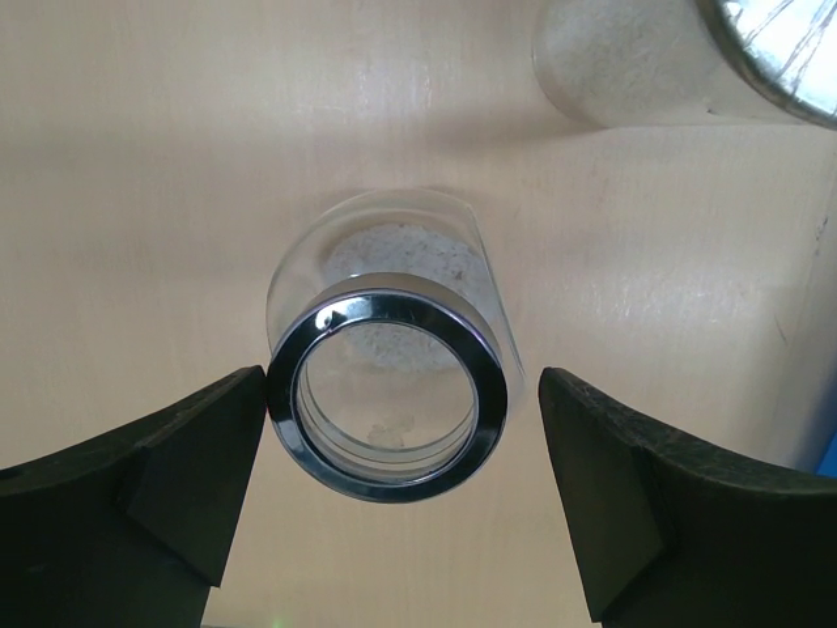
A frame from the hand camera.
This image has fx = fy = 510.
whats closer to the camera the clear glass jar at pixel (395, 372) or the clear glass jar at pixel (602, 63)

the clear glass jar at pixel (602, 63)

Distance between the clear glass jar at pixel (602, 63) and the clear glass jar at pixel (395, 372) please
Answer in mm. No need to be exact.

166 millimeters

